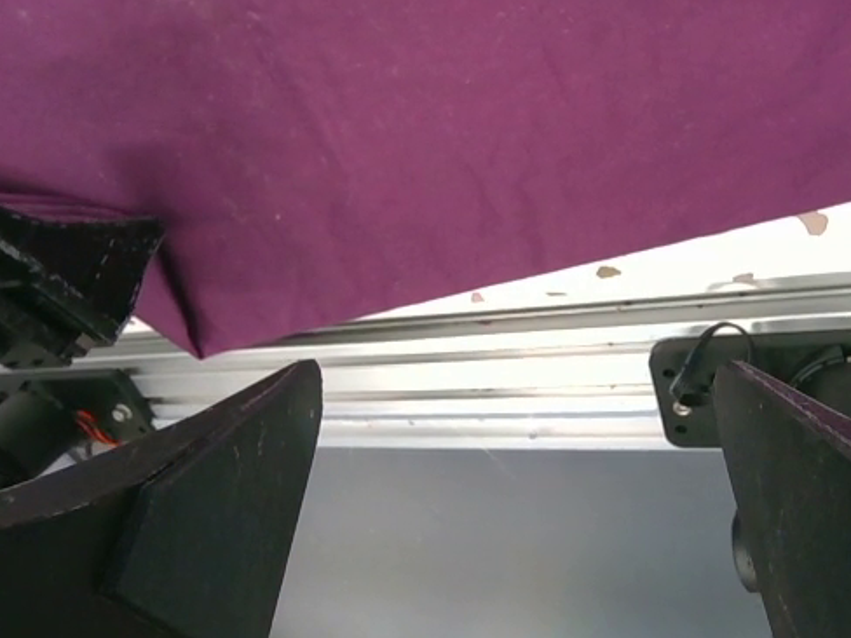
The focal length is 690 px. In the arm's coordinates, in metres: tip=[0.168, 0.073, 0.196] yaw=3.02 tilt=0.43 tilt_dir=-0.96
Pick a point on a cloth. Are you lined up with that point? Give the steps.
Cloth: pixel (382, 82)
Going straight down, the gripper lands at: (646, 112)
Gap right in the picture ≈ -0.127 m
Gap up in the picture ≈ 0.004 m
Picture right, in the arm's axes = (cos(yaw), sin(yaw)) = (cos(3.02), sin(3.02)) = (-0.993, 0.121)
Picture up, in the arm's axes = (-sin(yaw), cos(yaw)) = (-0.121, -0.993)
Move = gap right · picture right + gap up · picture up = -0.127 · (-0.993, 0.121) + 0.004 · (-0.121, -0.993) = (0.126, -0.019) m
New position = tip + move = (0.168, 0.073) + (0.126, -0.019) = (0.294, 0.054) m
Distance to move = √(0.126² + (-0.019)²) = 0.127 m
Lined up (within 0.02 m)? 0.127 ≥ 0.02, so no
